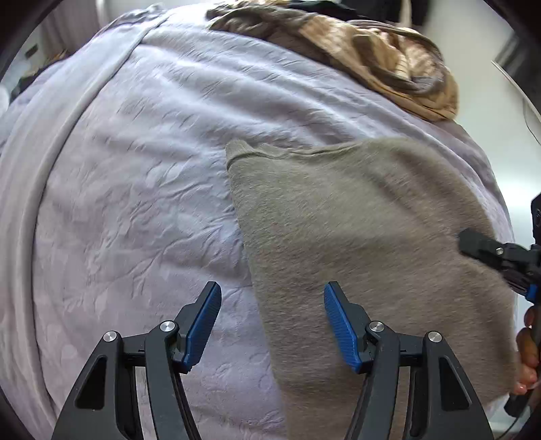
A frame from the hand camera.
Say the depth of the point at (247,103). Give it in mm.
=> 253mm, roughly.
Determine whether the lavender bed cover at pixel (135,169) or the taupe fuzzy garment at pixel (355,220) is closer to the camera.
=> The nearer one is the taupe fuzzy garment.
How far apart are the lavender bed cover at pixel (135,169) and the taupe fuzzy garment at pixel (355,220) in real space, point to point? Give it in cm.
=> The distance is about 25.0cm.
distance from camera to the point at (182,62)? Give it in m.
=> About 0.303m from the camera.
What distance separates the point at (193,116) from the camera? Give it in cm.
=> That's 24.1cm.
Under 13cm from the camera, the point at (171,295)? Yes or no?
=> No.
